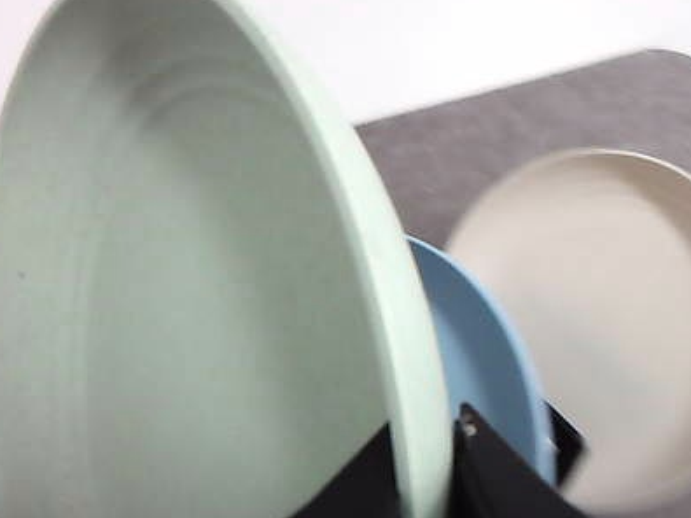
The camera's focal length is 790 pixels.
From the camera, how far is the surface at (160,452)? Measure in cm.
=> The depth is 20.8 centimetres.
between the surface at (18,7) and the surface at (195,226) which is further from camera
=> Farther: the surface at (18,7)
For this image, determine the depth of the surface at (179,354). Measure in cm.
=> Maybe 20.5 centimetres.
Tell me the distance from the viewpoint to the surface at (301,370). Measure in cm.
=> Close to 17.7 centimetres.
